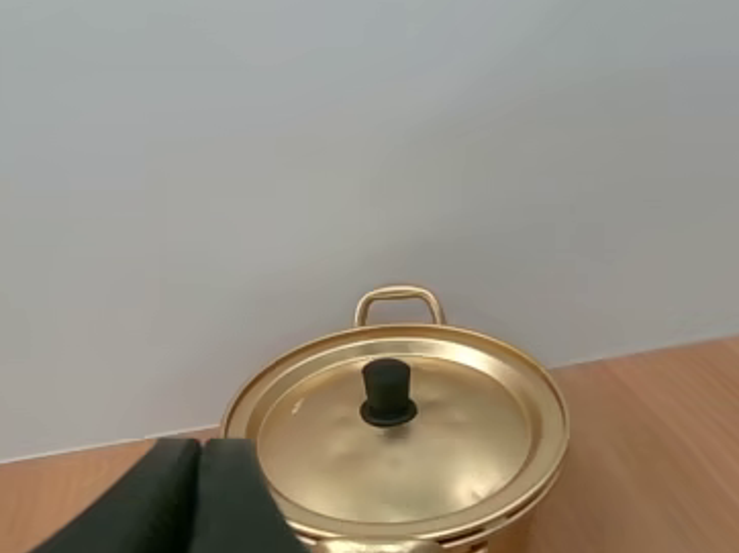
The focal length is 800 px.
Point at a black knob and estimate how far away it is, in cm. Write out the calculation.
Location: (386, 407)
Endpoints: (388, 360), (388, 425)
Apparent size = 425 - 360 = 65 px
Physical size ≈ 3.2 cm
Distance from the camera = focal length * physical size / apparent size = 800 * 3.2 / 65 = 39.4 cm
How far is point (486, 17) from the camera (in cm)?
43.1
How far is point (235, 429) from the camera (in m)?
0.399
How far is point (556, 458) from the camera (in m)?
0.348
